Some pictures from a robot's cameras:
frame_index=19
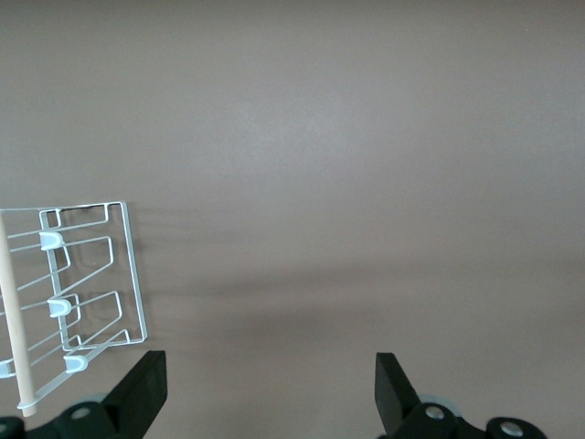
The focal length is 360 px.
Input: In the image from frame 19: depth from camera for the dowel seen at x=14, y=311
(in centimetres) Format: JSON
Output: {"estimate_cm": 39.1}
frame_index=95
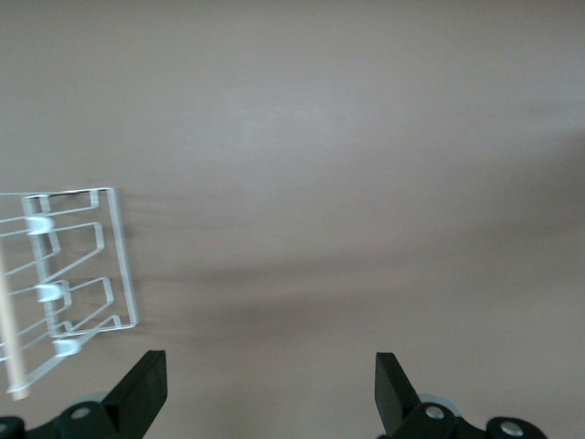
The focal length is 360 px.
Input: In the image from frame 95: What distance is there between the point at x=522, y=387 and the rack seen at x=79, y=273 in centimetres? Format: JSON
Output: {"estimate_cm": 77.3}
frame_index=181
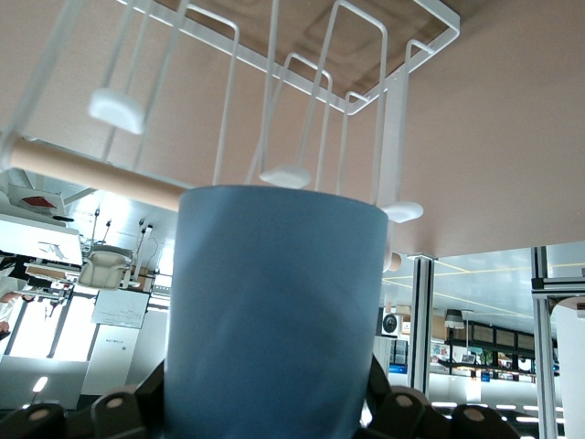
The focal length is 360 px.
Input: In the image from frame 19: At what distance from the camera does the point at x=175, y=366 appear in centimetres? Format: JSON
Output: {"estimate_cm": 57.5}
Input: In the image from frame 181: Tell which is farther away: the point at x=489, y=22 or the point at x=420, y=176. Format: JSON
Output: {"estimate": "point at x=420, y=176"}
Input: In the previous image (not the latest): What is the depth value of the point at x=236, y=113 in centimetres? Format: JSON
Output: {"estimate_cm": 53.6}
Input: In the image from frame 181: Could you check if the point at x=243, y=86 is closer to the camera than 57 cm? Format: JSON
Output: {"estimate": true}
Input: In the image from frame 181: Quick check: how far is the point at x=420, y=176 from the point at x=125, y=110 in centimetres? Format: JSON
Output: {"estimate_cm": 43.2}
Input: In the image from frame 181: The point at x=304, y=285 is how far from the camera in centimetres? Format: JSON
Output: {"estimate_cm": 10.1}
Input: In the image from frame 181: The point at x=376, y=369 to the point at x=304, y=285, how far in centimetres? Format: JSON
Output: {"estimate_cm": 5.5}
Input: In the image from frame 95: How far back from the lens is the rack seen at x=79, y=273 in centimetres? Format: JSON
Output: {"estimate_cm": 56.1}
